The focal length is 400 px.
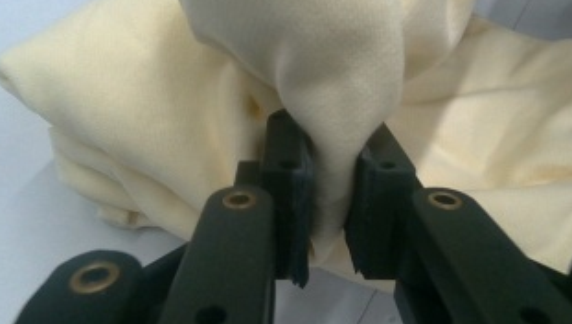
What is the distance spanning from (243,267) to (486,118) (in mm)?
108

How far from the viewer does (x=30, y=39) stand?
116 millimetres

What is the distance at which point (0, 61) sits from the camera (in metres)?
0.112

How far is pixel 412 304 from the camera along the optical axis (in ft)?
0.248

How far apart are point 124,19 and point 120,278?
0.075m

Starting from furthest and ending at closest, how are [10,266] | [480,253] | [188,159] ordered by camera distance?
[10,266]
[188,159]
[480,253]

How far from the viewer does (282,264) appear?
85 millimetres

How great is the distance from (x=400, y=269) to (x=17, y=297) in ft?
0.376

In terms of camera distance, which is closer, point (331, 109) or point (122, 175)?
point (331, 109)

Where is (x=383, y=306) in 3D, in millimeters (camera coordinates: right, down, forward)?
(32, 48, 129)

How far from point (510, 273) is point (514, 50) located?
4.72 inches

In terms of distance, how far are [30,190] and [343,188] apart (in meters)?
0.111

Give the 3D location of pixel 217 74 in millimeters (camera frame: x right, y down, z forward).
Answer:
(-17, -22, 102)

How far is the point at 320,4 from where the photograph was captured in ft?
0.218

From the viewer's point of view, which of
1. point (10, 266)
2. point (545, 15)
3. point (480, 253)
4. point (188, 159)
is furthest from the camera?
point (545, 15)

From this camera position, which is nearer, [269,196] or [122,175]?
[269,196]

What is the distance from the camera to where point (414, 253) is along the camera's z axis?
75 mm

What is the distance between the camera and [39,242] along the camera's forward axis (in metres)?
0.129

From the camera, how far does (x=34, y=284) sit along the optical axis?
123 mm

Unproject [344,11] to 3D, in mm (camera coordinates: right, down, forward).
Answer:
(10, -25, 67)

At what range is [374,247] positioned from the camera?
0.085 metres

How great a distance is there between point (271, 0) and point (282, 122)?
0.035 meters
